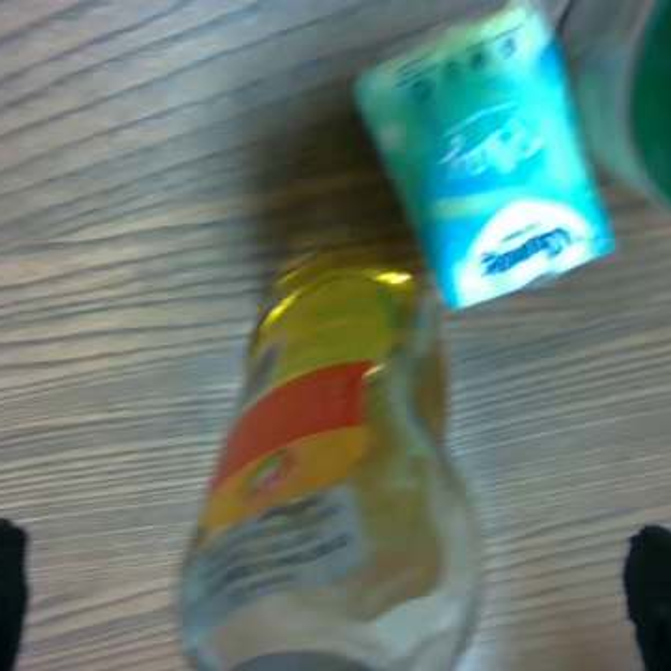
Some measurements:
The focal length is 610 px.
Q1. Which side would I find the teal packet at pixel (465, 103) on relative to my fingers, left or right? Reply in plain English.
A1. To center on the teal packet at pixel (465, 103), the arm must translate right.

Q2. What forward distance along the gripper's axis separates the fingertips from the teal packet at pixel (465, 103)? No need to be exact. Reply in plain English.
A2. The approach-axis offset between the TCP and the teal packet at pixel (465, 103) is 10 centimeters.

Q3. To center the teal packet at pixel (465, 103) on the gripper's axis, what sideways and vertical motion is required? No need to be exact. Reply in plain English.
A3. Aligning the claw with the teal packet at pixel (465, 103) in the tool frame takes 3 centimeters right and 6 centimeters up.

